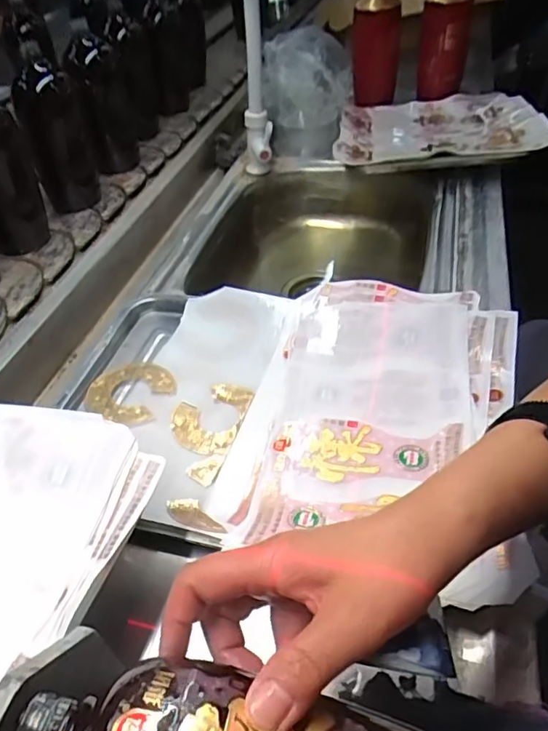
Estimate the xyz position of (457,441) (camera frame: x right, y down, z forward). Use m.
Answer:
(0.148, 0.062, 0.455)

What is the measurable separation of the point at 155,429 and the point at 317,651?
31.4 cm

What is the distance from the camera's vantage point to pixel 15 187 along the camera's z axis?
699 millimetres

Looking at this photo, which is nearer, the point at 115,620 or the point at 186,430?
the point at 115,620

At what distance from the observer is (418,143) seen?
0.937 metres

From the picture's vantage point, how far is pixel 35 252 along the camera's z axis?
729mm

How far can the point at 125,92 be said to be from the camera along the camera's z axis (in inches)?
35.78

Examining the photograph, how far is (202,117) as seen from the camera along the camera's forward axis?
110.1cm

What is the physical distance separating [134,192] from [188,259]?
0.666 feet

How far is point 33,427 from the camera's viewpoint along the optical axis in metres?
0.404

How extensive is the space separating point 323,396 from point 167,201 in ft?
2.295

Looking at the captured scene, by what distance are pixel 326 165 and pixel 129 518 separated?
764 mm

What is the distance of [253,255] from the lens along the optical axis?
97.9cm

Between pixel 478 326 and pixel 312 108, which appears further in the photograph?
pixel 312 108

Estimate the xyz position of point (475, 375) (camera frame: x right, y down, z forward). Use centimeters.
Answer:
(17.8, 1.0, 50.2)

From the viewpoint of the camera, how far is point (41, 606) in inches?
12.34

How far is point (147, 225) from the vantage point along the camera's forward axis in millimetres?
799

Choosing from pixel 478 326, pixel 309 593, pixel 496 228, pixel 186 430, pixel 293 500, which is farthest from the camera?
pixel 496 228

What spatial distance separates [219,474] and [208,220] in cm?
47.7

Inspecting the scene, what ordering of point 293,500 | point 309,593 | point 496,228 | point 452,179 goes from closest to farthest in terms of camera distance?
point 309,593 → point 293,500 → point 496,228 → point 452,179

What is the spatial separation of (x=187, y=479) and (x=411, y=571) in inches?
9.91

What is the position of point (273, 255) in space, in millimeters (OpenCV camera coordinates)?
(-2, -183, 938)

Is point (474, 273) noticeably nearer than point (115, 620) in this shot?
No
